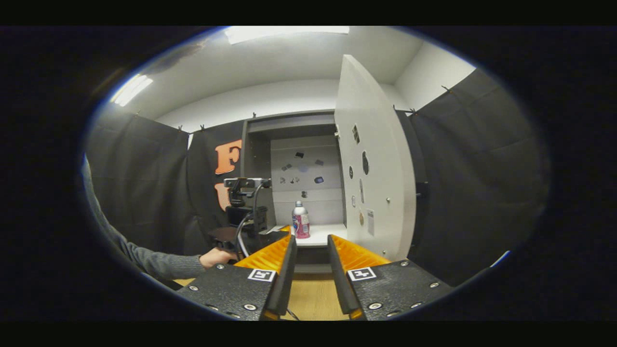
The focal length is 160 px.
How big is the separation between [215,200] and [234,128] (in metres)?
0.729

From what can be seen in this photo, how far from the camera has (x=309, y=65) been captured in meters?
1.538

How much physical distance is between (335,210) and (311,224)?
0.183 m

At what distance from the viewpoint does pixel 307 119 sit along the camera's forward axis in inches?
23.21

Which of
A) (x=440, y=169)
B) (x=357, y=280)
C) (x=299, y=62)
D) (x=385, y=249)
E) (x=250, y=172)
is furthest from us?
(x=299, y=62)

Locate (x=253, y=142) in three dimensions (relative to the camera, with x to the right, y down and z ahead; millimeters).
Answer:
(-246, -173, 635)

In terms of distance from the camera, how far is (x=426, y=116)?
3.035ft

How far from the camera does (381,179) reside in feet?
0.602

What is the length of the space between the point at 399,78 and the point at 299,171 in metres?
2.278

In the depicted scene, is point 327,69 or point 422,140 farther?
point 327,69

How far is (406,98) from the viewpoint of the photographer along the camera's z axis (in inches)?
63.69

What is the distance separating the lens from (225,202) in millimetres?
1112

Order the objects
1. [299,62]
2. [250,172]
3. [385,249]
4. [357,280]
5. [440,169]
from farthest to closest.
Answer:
1. [299,62]
2. [440,169]
3. [250,172]
4. [385,249]
5. [357,280]

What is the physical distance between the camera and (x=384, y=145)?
161 millimetres

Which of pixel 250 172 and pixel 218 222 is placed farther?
pixel 218 222

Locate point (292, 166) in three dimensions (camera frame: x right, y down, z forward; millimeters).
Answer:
(-101, -78, 935)

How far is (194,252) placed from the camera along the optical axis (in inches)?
35.90

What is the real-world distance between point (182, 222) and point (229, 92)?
2151mm

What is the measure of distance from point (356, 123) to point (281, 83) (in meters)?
2.176

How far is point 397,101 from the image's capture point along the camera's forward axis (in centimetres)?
172.9

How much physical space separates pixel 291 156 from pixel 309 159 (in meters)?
0.112

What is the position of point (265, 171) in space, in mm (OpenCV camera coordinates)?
(-236, -33, 801)

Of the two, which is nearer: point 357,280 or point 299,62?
point 357,280
